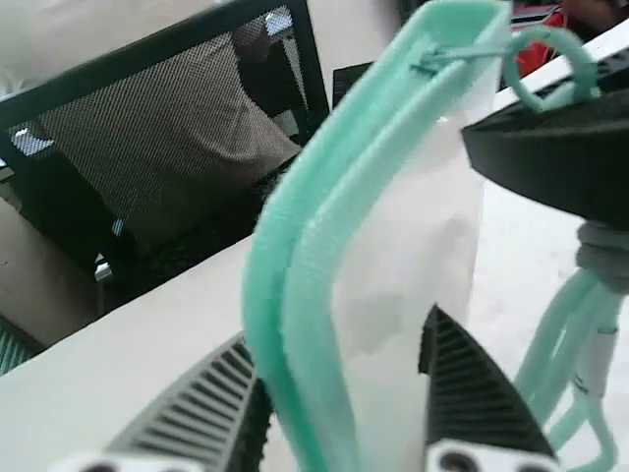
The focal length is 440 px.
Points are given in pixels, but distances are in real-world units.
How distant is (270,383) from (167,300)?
0.39m

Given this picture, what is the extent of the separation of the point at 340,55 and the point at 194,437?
91.06 inches

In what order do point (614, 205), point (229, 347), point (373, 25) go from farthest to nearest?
point (373, 25) > point (229, 347) > point (614, 205)

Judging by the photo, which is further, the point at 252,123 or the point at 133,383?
the point at 252,123

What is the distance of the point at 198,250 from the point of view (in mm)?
820

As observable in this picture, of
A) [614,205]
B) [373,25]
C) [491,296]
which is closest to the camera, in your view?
[614,205]

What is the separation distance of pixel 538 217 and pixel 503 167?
0.30 metres

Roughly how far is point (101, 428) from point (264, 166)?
590mm

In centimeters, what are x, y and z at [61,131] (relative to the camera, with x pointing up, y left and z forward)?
(15.9, 37.9, 66.7)

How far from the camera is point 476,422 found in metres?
0.09

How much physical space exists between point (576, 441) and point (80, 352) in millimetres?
423

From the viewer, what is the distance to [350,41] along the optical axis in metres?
2.19

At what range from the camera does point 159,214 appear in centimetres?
82.8

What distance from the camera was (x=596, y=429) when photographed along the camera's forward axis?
8.85 inches

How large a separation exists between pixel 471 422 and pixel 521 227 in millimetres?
307

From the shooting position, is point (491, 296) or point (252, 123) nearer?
point (491, 296)

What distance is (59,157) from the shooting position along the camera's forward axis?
2.376 ft

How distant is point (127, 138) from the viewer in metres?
0.71

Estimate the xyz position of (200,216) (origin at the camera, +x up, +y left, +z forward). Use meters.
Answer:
(0.040, 0.222, 0.866)

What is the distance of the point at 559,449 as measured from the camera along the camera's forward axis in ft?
0.73

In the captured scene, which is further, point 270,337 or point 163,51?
point 163,51

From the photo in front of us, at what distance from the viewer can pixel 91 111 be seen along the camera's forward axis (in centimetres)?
66.2

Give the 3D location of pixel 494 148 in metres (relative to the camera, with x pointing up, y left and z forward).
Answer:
(0.020, -0.040, 0.100)
